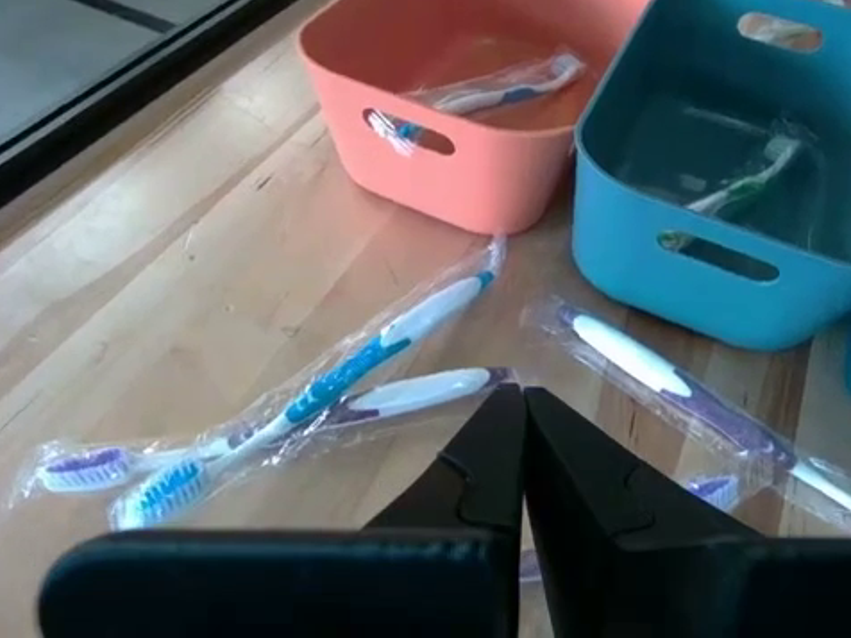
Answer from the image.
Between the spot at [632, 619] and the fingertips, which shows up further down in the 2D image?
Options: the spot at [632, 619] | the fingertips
the spot at [632, 619]
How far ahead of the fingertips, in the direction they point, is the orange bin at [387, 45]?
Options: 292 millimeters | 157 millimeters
292 millimeters
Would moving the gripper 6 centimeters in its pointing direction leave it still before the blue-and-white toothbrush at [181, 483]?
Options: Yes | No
Yes
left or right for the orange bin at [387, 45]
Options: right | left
left
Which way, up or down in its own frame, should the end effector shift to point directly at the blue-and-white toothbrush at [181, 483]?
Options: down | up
down
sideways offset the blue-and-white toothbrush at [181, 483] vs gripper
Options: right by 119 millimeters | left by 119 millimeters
left by 119 millimeters
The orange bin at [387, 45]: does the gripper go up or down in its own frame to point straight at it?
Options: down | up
up
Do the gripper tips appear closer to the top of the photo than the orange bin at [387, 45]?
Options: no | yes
no
